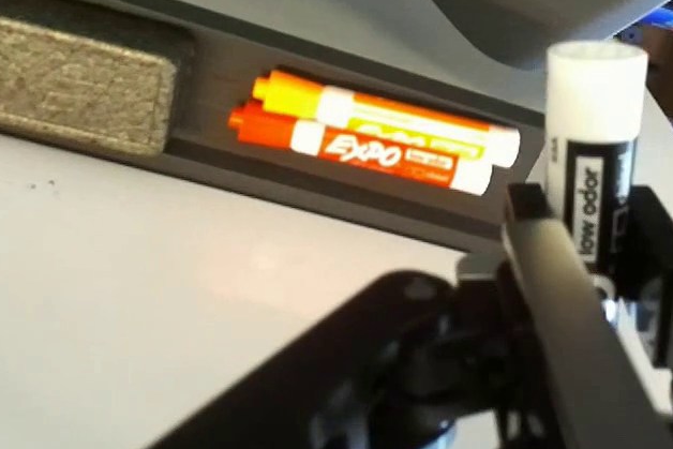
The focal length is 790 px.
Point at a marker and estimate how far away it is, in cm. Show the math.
Position in the image: (292, 95)
Endpoints: (253, 86), (517, 151)
Apparent size = sqrt((517 - 253)^2 + (151 - 86)^2) = 272 px
Real size ≈ 12.2 cm
Distance = focal length * real size / apparent size = 790 * 12.2 / 272 = 35.4 cm
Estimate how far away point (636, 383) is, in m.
0.090
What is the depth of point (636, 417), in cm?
8.5
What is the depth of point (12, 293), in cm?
27.3
